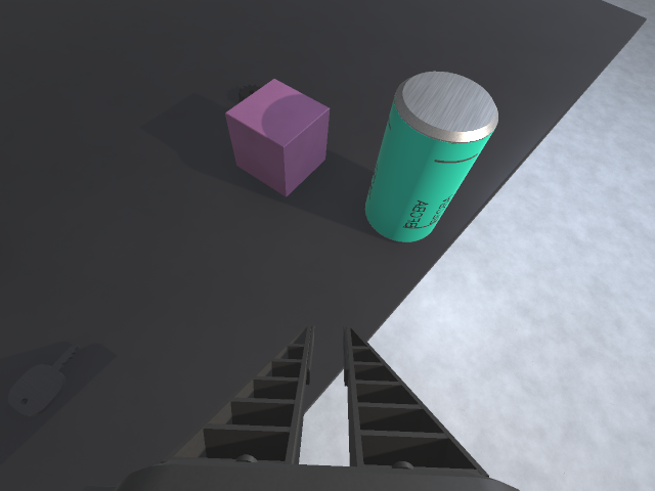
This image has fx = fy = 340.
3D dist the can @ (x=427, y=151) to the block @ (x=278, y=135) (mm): 121
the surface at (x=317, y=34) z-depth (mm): 461
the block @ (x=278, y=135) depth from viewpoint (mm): 270
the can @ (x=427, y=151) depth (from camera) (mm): 208
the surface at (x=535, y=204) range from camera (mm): 1206
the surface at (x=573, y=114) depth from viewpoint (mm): 1484
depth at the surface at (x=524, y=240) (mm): 1121
